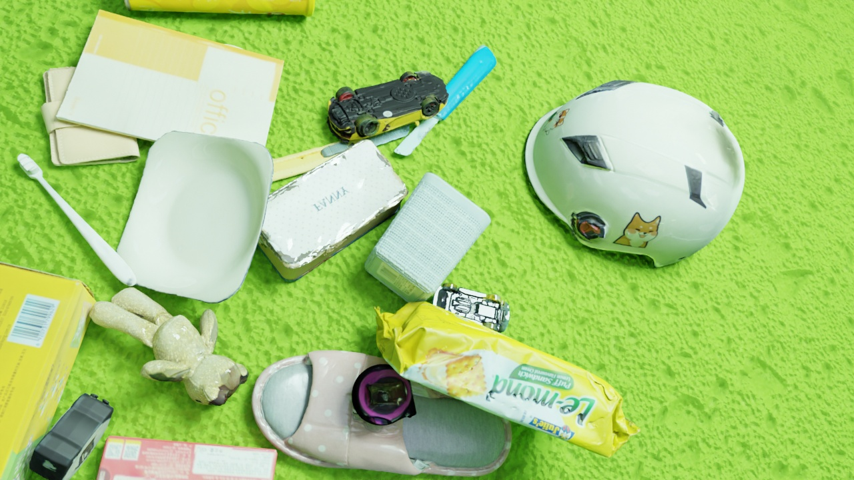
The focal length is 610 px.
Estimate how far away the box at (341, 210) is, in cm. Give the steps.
Edge pixels: (263, 252), (391, 165)
Actual size across the view ~ 17.1 cm
Size in the image = sqrt((391 - 263)**2 + (252 - 165)**2) = 155 px
Depth = focal length * actual size / size in the image = 610 * 17.1 / 155 = 67.3 cm
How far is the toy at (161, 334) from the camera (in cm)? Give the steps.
Edge pixels: (93, 304), (247, 378)
Actual size across the view ~ 16.3 cm
Size in the image = sqrt((247 - 93)**2 + (378 - 304)**2) = 171 px
Depth = focal length * actual size / size in the image = 610 * 16.3 / 171 = 58.1 cm
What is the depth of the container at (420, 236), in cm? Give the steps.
Edge pixels: (462, 194), (390, 290)
Actual size across the view ~ 13.3 cm
Size in the image = sqrt((462 - 390)**2 + (290 - 194)**2) = 120 px
Depth = focal length * actual size / size in the image = 610 * 13.3 / 120 = 67.6 cm
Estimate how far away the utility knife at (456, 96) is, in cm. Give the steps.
Edge pixels: (491, 51), (397, 154)
Actual size across the view ~ 18.0 cm
Size in the image = sqrt((491 - 397)**2 + (154 - 51)**2) = 139 px
Depth = focal length * actual size / size in the image = 610 * 18.0 / 139 = 79.0 cm
